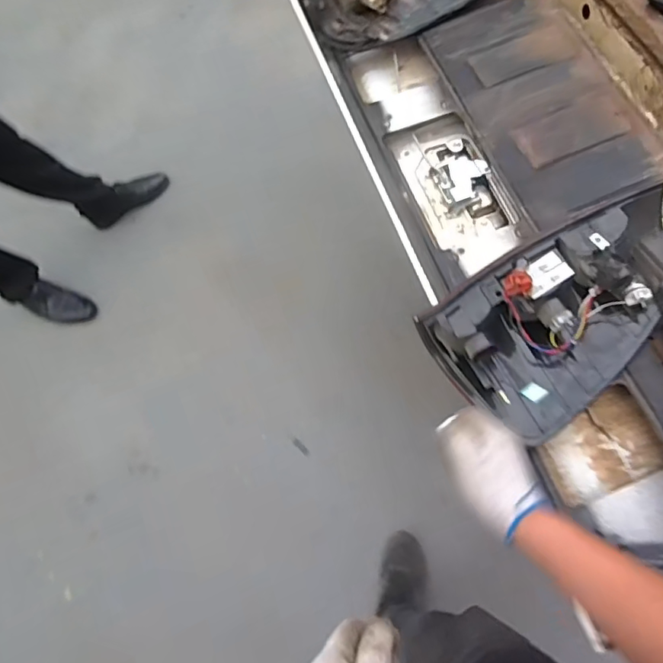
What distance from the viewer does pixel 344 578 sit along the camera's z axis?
55.96 inches

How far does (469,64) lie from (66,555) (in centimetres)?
148.3

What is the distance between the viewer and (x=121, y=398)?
5.065ft

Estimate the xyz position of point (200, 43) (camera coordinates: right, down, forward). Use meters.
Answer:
(-0.560, -1.285, 2.478)

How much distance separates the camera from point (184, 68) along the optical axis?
2.437 m

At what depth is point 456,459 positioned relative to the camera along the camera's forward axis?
0.500 meters

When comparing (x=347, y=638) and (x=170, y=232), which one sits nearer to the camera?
(x=347, y=638)

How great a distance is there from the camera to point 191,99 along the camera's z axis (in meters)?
2.407

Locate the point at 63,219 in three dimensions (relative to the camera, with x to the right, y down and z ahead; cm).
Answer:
(-79.3, -34.8, 178.3)

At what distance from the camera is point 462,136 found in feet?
3.170

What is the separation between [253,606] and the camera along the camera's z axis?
1.456 m

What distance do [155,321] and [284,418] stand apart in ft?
1.911

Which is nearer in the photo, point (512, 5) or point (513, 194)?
point (513, 194)

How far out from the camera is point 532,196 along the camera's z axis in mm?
844

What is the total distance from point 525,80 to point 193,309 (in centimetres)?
123.7

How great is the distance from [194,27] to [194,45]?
8.5 cm

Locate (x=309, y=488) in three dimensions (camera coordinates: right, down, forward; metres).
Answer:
(-0.044, 0.418, 1.483)

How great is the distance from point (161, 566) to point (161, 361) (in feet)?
1.764

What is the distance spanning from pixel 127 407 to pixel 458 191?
3.519ft

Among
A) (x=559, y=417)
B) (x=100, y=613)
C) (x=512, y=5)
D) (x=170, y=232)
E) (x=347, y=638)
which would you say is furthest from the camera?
(x=170, y=232)

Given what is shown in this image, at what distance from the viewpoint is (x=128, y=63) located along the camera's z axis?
7.967 feet

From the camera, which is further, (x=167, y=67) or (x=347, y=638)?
(x=167, y=67)

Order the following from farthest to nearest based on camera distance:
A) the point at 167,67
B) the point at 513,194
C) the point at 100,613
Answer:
the point at 167,67
the point at 100,613
the point at 513,194
